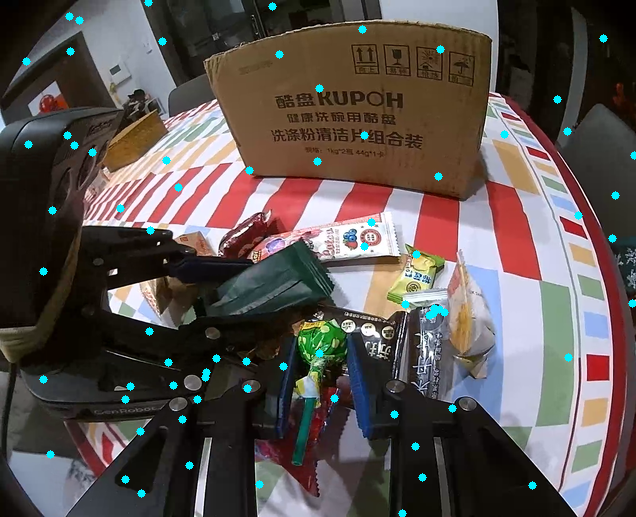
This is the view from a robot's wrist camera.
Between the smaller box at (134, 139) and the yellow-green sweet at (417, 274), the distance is 74.6 cm.
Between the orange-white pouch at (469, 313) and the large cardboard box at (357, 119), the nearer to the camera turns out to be the orange-white pouch.
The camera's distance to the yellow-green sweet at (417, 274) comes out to 14.8 cm.
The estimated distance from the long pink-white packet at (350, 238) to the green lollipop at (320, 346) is 8.6 cm.
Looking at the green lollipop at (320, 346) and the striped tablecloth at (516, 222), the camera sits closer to the green lollipop.
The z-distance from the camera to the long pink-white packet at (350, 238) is 16.9 cm.
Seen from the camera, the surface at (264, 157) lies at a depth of 22.8 cm.
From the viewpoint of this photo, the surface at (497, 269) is 15.1 cm away.
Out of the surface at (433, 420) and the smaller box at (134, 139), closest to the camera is the surface at (433, 420).
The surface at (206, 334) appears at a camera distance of 9.8 cm.
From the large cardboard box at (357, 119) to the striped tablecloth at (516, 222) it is 16.6 cm.
